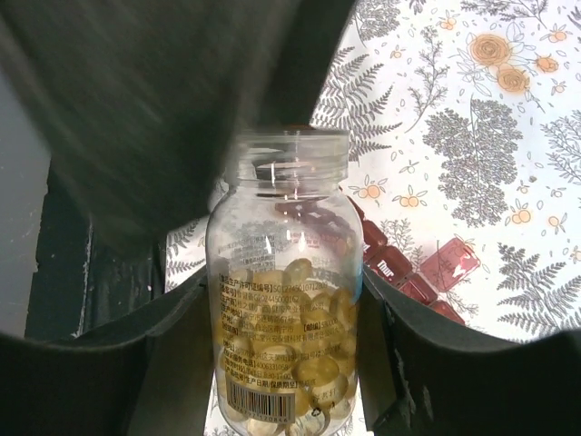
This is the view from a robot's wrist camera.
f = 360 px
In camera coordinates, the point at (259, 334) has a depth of 10.0 cm.
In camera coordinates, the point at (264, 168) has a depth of 9.3 cm.
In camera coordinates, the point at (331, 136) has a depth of 9.5 cm.
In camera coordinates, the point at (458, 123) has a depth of 34.0 cm.
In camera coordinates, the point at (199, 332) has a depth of 10.5 cm.
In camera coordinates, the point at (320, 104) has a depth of 36.1 cm.
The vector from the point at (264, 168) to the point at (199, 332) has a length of 5.2 cm.
